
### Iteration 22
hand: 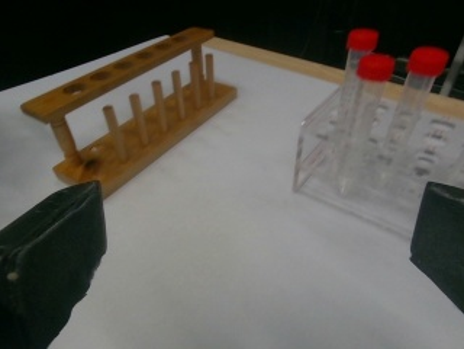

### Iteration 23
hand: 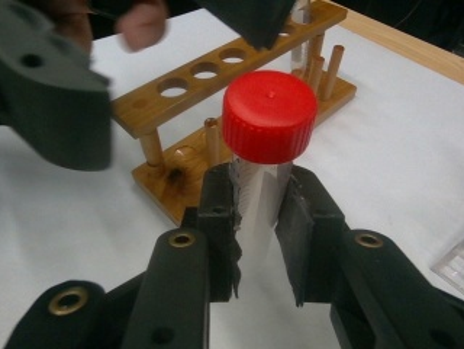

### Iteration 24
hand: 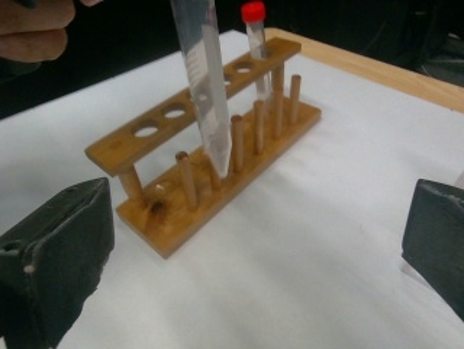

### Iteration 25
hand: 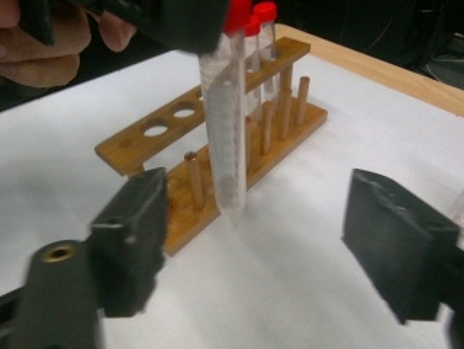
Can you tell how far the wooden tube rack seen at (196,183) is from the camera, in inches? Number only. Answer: 9.9
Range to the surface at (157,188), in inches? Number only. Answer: 3.4
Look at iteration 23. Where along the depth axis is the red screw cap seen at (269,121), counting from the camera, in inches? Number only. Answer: 2.1
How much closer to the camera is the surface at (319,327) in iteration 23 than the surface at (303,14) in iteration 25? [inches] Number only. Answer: 50.7
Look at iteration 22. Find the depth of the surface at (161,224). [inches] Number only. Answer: 10.6
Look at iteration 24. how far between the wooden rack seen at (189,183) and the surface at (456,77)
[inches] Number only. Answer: 70.8
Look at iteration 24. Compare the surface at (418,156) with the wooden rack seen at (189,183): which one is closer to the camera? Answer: wooden rack seen at (189,183)
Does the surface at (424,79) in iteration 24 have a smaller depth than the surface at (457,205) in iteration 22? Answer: no
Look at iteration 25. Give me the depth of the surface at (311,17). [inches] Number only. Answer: 58.1
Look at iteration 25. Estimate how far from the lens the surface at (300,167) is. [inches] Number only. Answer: 12.8
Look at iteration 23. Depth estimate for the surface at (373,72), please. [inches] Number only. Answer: 15.0
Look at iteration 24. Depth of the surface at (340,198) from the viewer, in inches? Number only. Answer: 11.3
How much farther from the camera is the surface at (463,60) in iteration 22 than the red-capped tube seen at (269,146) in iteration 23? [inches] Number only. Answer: 52.9
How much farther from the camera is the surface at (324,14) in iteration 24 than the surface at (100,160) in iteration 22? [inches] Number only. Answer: 43.5
